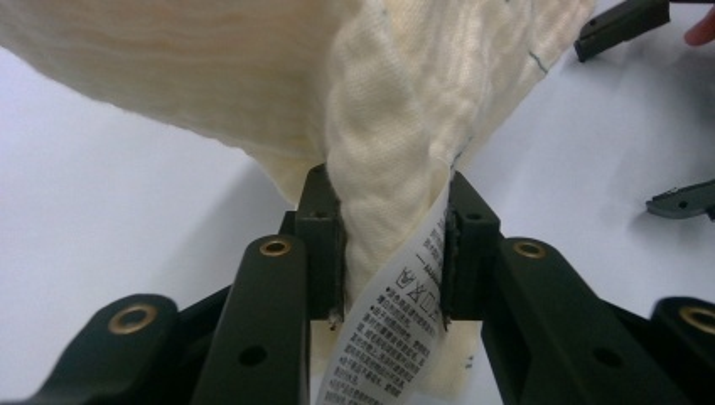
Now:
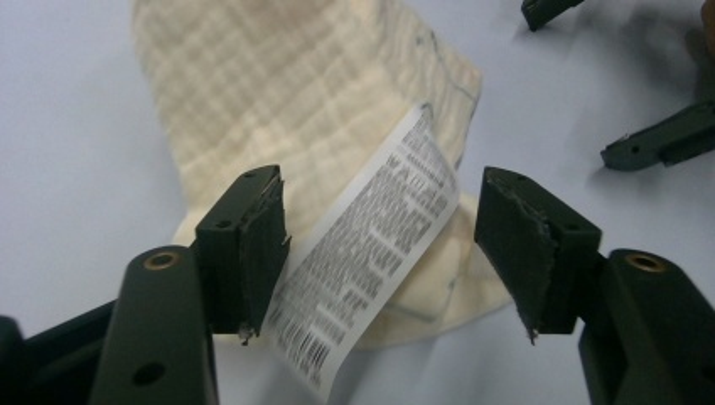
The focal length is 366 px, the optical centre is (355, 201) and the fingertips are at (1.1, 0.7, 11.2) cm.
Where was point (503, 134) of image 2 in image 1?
[547, 172]
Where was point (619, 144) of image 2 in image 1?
[666, 196]
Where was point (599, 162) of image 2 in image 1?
[641, 207]
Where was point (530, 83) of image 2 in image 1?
[576, 119]
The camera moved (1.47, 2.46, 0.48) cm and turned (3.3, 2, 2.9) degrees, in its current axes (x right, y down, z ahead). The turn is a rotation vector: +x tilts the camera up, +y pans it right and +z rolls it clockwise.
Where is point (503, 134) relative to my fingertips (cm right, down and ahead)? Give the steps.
Same point in image 1: (547, 172)
Lens distortion: small
Without the rotation = (547, 172) rotated by (-3.3, -2, -2.9) degrees = (529, 184)
Parallax in y = 184 - 134 = 50 px
Pixels from centre = 184 - 201 = -17 px
Depth = (focal length * move down - pixels from centre * move ahead) / parallax = (366 * 2.46 - (-17) * 0.48) / 50 = (900.36 - (-8.16)) / 50 = 908.52 / 50 = 18.2 cm
Right of the camera = (x - centre x) * depth / focal length = (503 - 355) * 18.2 / 366 = 7.4 cm
Down from the camera = (y - centre y) * depth / focal length = (134 - 201) * 18.2 / 366 = -3.3 cm
From the fingertips = (right, down, depth) - fingertips = (7.4, -3.3, 18.2) - (1.1, 0.7, 11.2) = (6.3, -4.0, 7.0) cm
Would the fingertips close on that exact spot? no
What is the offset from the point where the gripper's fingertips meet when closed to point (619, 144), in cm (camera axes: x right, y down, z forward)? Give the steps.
Same point in image 1: (666, 196)
Lens distortion: small
Without the rotation = (666, 196) rotated by (-3.3, -2, -2.9) degrees = (644, 202)
Parallax in y = 202 - 144 = 58 px
Pixels from centre = 202 - 201 = 1 px
Depth = (focal length * move down - pixels from centre * move ahead) / parallax = (366 * 2.46 - 1 * 0.48) / 58 = (900.36 - 0.48) / 58 = 899.88 / 58 = 15.5 cm
Right of the camera = (x - centre x) * depth / focal length = (619 - 355) * 15.5 / 366 = 11.2 cm
Down from the camera = (y - centre y) * depth / focal length = (144 - 201) * 15.5 / 366 = -2.4 cm
From the fingertips = (right, down, depth) - fingertips = (11.2, -2.4, 15.5) - (1.1, 0.7, 11.2) = (10.1, -3.1, 4.3) cm
Would the fingertips close on that exact spot? no
